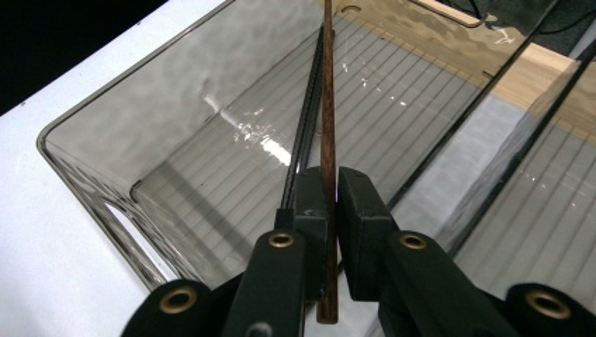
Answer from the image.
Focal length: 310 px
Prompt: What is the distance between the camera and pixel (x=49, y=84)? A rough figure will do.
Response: That's 27 cm.

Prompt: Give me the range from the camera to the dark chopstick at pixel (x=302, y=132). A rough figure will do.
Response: The dark chopstick at pixel (x=302, y=132) sits about 23 cm away.

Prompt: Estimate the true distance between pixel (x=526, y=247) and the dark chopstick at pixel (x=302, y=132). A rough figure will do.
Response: Roughly 16 cm.

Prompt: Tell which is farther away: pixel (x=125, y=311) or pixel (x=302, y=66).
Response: Pixel (x=302, y=66) sits farther back.

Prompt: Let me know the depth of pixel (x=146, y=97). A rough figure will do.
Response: Close to 19 cm.

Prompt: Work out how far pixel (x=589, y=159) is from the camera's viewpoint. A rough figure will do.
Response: It's roughly 20 cm from the lens.

